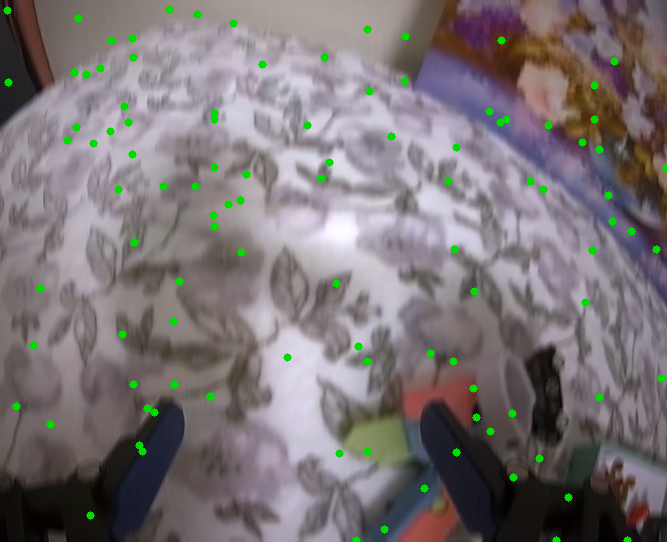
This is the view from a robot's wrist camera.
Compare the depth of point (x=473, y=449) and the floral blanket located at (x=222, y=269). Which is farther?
the floral blanket located at (x=222, y=269)
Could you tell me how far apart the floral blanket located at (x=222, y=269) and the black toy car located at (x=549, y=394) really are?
24.6 cm
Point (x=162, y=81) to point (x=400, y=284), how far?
37.2 cm
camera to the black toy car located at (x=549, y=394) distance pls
18.2 cm
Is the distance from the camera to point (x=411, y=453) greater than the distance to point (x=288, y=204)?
no
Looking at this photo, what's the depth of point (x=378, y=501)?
15.9 cm
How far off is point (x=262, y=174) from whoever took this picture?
26.0 cm
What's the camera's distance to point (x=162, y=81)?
32.2 cm
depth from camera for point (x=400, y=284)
23.2 cm
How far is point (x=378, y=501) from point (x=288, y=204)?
21.8 cm
